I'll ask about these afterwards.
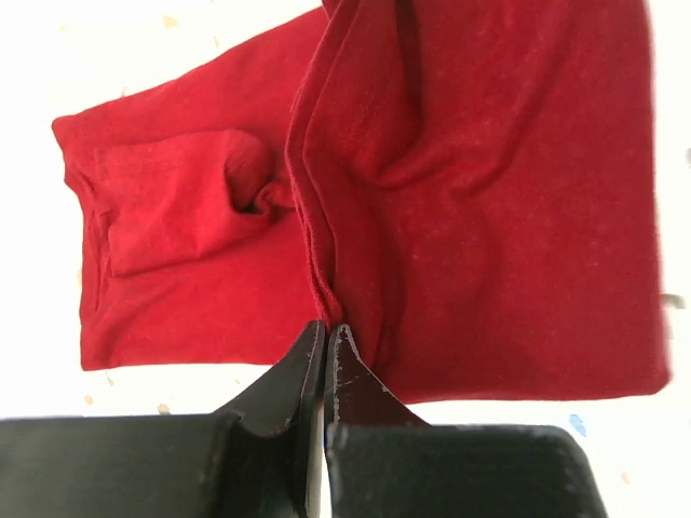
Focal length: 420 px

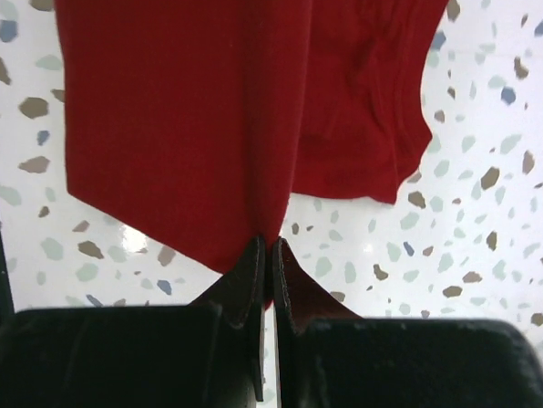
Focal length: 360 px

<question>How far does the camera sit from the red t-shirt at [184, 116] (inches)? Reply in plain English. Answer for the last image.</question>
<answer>I'd estimate 9.4 inches.</answer>
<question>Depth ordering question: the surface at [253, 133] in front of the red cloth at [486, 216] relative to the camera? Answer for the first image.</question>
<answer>No</answer>
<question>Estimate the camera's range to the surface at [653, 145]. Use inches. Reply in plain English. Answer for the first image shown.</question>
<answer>That's 7.1 inches.</answer>
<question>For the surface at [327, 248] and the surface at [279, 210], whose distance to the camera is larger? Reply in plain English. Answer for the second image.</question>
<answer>The surface at [327, 248] is the farther one.</answer>
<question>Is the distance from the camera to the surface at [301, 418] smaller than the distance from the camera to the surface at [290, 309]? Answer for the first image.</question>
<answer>Yes</answer>
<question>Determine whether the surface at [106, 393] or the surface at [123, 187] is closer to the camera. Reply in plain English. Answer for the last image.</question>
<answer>The surface at [106, 393] is closest.</answer>
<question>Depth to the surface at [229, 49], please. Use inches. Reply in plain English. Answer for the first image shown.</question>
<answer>12.2 inches, roughly.</answer>
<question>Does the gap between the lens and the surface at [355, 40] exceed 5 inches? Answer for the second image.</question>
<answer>Yes</answer>
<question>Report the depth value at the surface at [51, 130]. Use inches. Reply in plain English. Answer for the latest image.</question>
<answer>Roughly 10.0 inches.</answer>
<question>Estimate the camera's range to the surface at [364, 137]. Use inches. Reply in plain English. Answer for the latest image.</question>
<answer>It's roughly 10.8 inches from the lens.</answer>
